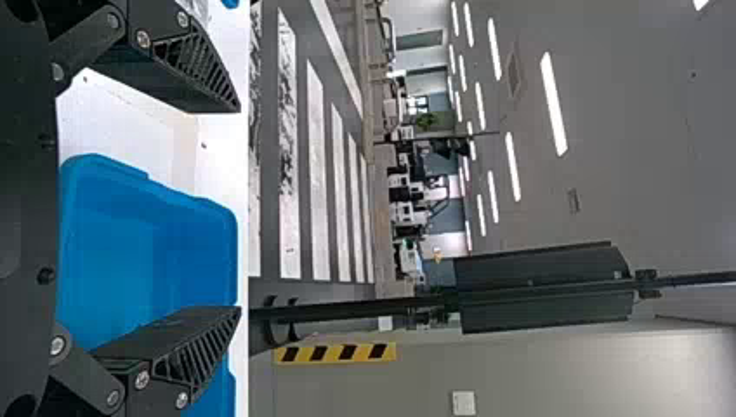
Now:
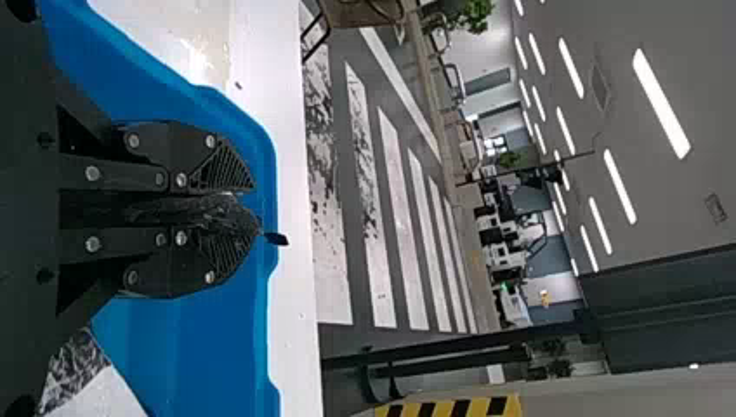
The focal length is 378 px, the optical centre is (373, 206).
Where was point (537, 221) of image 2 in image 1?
[442, 184]
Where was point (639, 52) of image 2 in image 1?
[547, 55]
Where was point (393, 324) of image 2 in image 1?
[297, 275]
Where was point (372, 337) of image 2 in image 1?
[277, 288]
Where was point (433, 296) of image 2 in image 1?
[337, 249]
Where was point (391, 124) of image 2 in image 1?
[317, 77]
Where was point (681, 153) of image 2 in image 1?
[560, 152]
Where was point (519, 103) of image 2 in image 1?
[446, 68]
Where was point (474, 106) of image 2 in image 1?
[404, 62]
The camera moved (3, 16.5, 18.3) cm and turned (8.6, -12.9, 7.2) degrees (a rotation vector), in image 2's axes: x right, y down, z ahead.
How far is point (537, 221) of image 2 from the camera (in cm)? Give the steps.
Same point in image 1: (442, 184)
Lens distortion: small
Corrected for the turn = (442, 184) rotated by (-8.6, 12.9, -7.2) degrees = (535, 227)
Disparity in y = 227 - 221 = 6 px, too small to triangulate
Depth ≈ 885.1 cm
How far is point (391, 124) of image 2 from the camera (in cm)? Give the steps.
Same point in image 1: (317, 77)
Lens distortion: small
Corrected for the turn = (317, 77) rotated by (-8.6, 12.9, -7.2) degrees = (391, 141)
Disparity in y = 141 - 124 = 17 px
Pixels from centre = 141 - 206 = -65 px
Depth = (focal length · move down - pixels from centre · move ahead) / disparity = (378 · 16.5 - (-65) · 18.3) / 17 = (6237 - (-1189.5)) / 17 = 7426.5 / 17 = 436.9 cm
